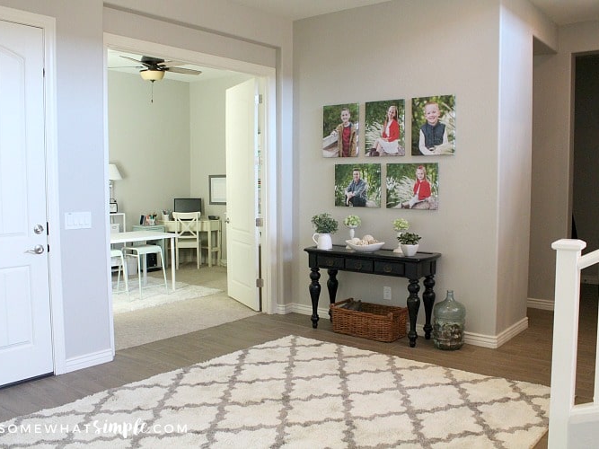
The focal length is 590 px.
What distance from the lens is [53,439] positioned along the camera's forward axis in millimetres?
2977

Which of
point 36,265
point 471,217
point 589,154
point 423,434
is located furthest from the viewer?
point 589,154

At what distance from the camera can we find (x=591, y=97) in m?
7.29

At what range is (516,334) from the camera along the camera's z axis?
5.05 meters

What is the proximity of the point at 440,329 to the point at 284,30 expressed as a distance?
3.11 m

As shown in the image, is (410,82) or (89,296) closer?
(89,296)

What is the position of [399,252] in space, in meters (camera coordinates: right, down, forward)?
(0.82, 0.23, 4.84)

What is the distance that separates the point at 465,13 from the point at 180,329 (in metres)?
3.56

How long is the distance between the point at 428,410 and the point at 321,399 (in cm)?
63

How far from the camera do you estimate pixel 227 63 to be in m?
5.14

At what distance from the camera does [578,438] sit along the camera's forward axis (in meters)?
2.45

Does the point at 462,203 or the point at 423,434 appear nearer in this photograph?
the point at 423,434

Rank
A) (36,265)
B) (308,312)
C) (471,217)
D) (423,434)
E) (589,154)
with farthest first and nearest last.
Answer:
(589,154)
(308,312)
(471,217)
(36,265)
(423,434)

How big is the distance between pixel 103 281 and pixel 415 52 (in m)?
3.08

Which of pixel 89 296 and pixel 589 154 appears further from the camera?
pixel 589 154

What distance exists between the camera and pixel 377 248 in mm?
4950

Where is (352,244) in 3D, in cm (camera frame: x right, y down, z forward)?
(45, 17, 497)

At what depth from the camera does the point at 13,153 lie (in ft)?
12.2

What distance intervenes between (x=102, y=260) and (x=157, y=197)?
5.03 meters

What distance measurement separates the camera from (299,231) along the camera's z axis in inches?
227

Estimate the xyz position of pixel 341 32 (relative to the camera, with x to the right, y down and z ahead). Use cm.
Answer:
(38, -174, 535)

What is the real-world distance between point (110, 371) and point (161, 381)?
18.4 inches

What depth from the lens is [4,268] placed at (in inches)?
146
